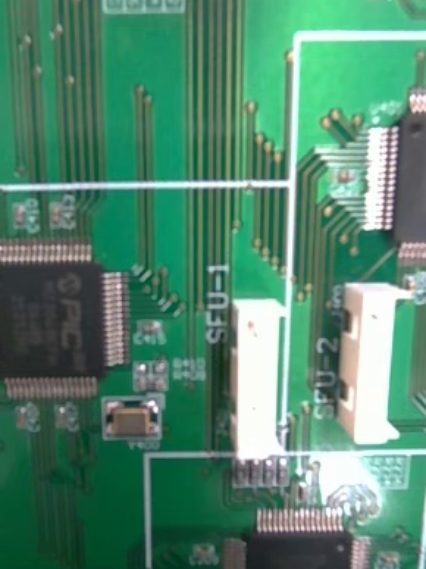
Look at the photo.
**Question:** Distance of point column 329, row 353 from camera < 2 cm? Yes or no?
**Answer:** no

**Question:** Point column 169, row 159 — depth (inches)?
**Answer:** The camera is 1.9 in from point column 169, row 159.

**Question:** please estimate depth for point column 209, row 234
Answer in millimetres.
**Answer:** Somewhere near 49 mm.

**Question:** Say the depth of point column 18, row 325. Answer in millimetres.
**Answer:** Depth: 48 mm.

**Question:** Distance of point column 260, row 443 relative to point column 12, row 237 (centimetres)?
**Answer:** Roughly 2.6 cm.

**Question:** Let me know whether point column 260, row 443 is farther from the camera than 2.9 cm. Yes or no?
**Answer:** yes

